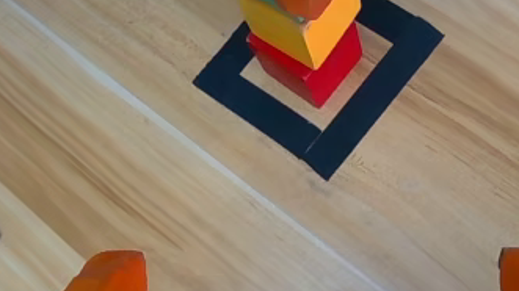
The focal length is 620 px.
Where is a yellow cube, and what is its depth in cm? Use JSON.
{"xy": [308, 43], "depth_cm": 26.9}
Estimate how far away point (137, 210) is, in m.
0.351
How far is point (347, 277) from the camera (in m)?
0.321
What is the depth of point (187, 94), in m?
0.357
